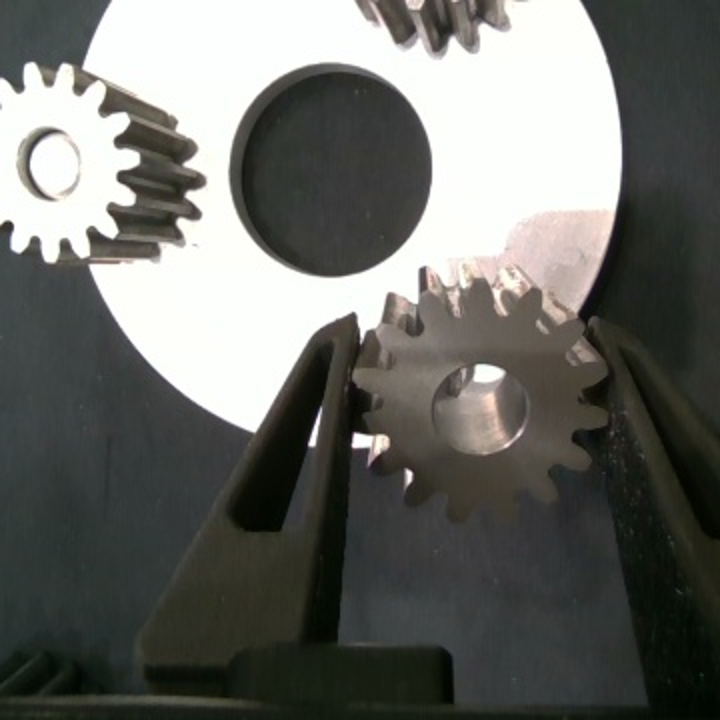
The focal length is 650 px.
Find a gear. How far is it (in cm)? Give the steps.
Position in the image: (81, 153)
Opposite edges: (84, 73), (84, 261)
Size in pixels = 261 − 73 = 188 px
Real size ≈ 4.0 cm
Depth = focal length × real size / size in pixels = 650 × 4.0 / 188 = 13.8 cm
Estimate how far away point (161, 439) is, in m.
0.184
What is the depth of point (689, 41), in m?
0.152
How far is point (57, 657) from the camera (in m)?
0.198
